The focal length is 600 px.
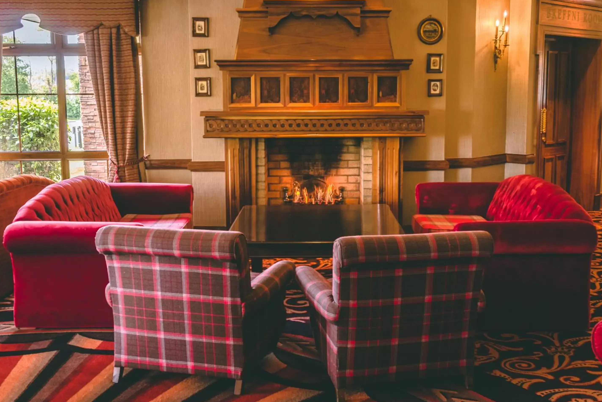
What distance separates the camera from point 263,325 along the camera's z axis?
9.85ft

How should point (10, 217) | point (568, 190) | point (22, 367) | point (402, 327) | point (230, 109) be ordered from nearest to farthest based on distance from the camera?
1. point (402, 327)
2. point (22, 367)
3. point (10, 217)
4. point (230, 109)
5. point (568, 190)

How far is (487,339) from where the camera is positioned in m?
3.55

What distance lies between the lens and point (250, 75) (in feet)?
19.2

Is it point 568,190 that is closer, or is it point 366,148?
point 366,148

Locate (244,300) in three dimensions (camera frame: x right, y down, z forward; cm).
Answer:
(-25, 45, 269)

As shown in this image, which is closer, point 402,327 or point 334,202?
point 402,327

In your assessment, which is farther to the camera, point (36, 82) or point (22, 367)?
point (36, 82)

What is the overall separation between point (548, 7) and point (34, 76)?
5.70m

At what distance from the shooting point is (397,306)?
2.64m

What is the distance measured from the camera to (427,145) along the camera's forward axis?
20.7 feet

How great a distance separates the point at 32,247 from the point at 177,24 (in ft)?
11.6

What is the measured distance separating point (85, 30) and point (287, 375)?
4.62 metres

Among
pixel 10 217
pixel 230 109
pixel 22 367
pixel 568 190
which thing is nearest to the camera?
pixel 22 367

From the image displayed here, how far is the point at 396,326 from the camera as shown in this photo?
2.67m

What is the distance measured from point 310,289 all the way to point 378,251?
1.69 feet

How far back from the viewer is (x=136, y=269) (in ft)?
8.95

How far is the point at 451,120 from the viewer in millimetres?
6435

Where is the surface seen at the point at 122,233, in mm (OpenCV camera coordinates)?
(-798, 143, 2674)

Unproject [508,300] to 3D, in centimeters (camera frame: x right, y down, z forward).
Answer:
(124, 60, 358)

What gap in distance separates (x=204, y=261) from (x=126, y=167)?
161 inches

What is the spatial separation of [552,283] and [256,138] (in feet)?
10.9

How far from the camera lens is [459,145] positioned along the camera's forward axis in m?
6.47
